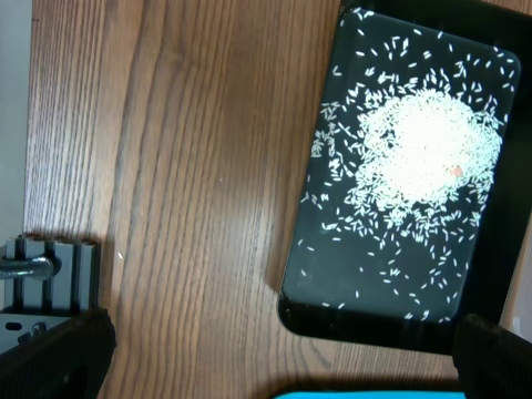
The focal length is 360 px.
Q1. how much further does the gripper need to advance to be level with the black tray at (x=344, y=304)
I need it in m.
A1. Close to 0.173 m.

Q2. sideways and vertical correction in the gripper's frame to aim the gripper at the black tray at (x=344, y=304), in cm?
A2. The in-plane displacement from the gripper axis to the black tray at (x=344, y=304) amounts to 5.2 cm right and 14.9 cm down.

